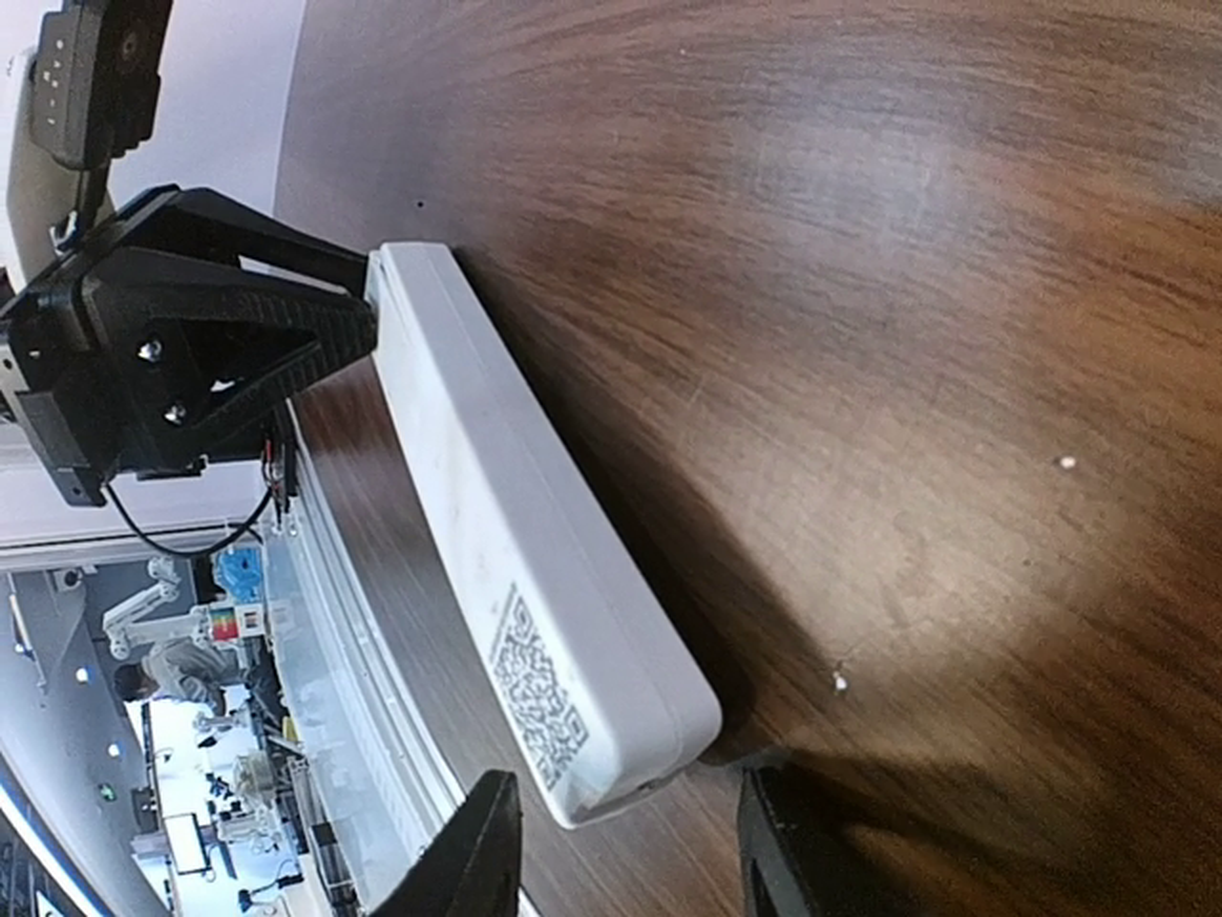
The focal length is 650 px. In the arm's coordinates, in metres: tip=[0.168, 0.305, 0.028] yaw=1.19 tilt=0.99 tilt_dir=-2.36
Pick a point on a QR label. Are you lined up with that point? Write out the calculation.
QR label: pixel (548, 725)
Where the gripper would land, going straight down: (631, 801)
Gap right in the picture ≈ -0.010 m
Gap up in the picture ≈ 0.013 m
Picture right, in the arm's axes = (cos(yaw), sin(yaw)) = (cos(1.19), sin(1.19)) = (0.372, 0.928)
Picture up, in the arm's axes = (-sin(yaw), cos(yaw)) = (-0.928, 0.372)
Move = gap right × picture right + gap up × picture up = -0.010 × (0.372, 0.928) + 0.013 × (-0.928, 0.372) = (-0.016, -0.004) m
Target = tip + move = (0.168, 0.305) + (-0.016, -0.004) = (0.152, 0.301) m
Distance to move = √((-0.016)² + (-0.004)²) = 0.016 m
Lined up (within 0.02 m)? 0.016 < 0.02, so yes
